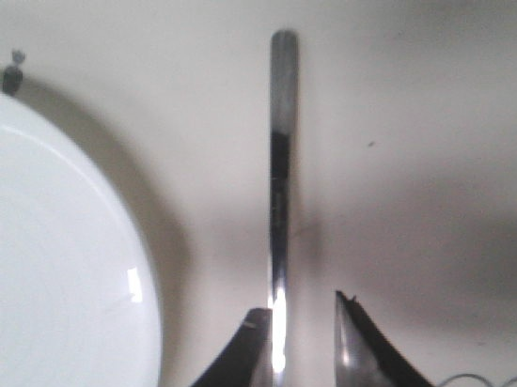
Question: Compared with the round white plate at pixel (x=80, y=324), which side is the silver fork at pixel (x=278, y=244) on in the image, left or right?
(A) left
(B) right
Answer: B

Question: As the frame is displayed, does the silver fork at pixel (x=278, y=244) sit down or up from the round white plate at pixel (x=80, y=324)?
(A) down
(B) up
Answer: B

